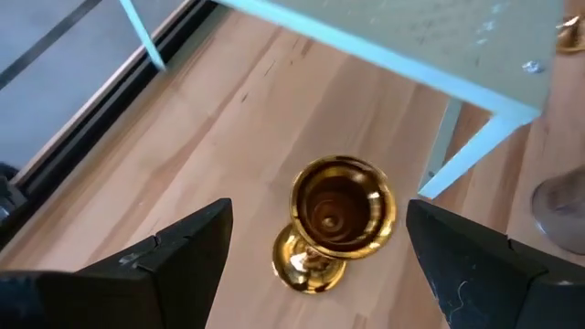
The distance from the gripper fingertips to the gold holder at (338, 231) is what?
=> roughly 14 millimetres
